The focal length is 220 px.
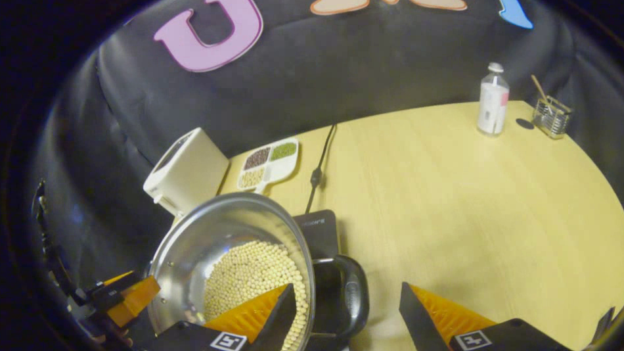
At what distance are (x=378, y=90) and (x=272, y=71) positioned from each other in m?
0.28

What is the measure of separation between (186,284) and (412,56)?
0.69 metres

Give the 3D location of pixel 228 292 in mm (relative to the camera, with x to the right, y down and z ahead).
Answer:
(-123, 174, 232)

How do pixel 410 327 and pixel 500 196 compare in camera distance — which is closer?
pixel 410 327

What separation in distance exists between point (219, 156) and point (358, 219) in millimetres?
461

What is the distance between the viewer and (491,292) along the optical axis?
14.5 centimetres

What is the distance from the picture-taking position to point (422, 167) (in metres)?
0.33

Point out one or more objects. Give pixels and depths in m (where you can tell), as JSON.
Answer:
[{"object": "bottle", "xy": [491, 99], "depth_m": 0.282}, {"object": "pot", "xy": [216, 237], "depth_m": 0.279}, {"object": "yellow table", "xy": [485, 212], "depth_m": 0.225}, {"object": "wire holder", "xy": [550, 117]}]

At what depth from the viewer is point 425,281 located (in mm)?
197

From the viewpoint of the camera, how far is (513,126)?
1.074 ft

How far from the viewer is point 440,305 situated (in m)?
0.08

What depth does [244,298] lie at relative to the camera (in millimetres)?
220

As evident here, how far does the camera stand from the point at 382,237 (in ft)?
0.88

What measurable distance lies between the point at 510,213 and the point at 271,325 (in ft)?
1.11

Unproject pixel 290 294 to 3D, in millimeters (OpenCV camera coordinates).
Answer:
(-18, 91, 123)

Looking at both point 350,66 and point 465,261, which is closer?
point 465,261

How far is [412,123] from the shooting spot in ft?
1.44

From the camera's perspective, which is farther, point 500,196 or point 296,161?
point 296,161
